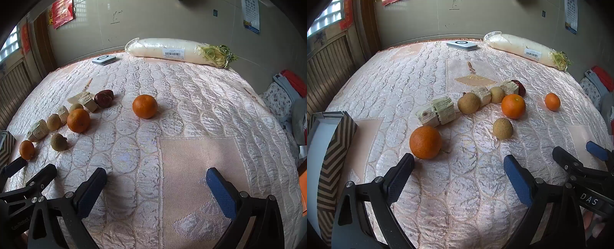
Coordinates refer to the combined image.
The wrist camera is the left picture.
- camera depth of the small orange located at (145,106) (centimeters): 13.9
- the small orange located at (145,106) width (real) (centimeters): 3.3
